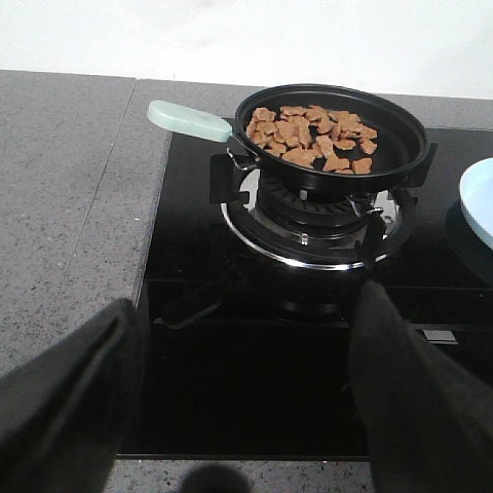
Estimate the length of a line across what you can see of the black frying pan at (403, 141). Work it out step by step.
Actual span ≈ 22.0 cm
Edges: (148, 110), (426, 156)
Span in the image = √((426 − 148)² + (156 − 110)²) = 282 px
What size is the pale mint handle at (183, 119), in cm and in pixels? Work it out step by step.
Actual span ≈ 6.3 cm
Edges: (148, 110), (231, 133)
Span in the image = √((231 − 148)² + (133 − 110)²) = 86 px
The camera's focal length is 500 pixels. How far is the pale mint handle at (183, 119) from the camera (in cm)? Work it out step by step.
Depth = focal length × actual span ÷ span in the image = 500 × 6.3 ÷ 86 = 36.6 cm
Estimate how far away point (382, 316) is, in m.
0.11
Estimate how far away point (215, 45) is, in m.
0.66
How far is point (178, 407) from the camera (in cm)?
31.6
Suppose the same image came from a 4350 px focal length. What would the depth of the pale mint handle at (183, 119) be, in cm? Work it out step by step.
Depth = focal length × actual span ÷ span in the image = 4350 × 6.3 ÷ 86 = 318.7 cm
